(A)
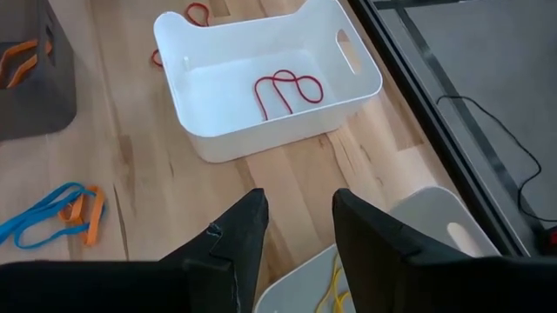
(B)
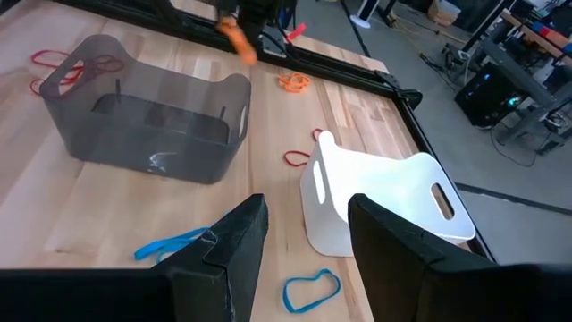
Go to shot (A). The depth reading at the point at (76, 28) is 33.5 cm.
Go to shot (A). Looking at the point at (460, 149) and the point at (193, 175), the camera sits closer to the point at (193, 175).
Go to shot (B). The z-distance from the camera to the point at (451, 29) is 487.5 cm.
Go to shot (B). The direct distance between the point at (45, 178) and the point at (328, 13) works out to 399.3 cm.
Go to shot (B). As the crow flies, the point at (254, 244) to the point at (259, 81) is 49.4 cm.
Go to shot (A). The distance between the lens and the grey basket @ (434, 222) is 26.5 cm.
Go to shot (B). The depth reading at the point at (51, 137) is 32.2 cm.
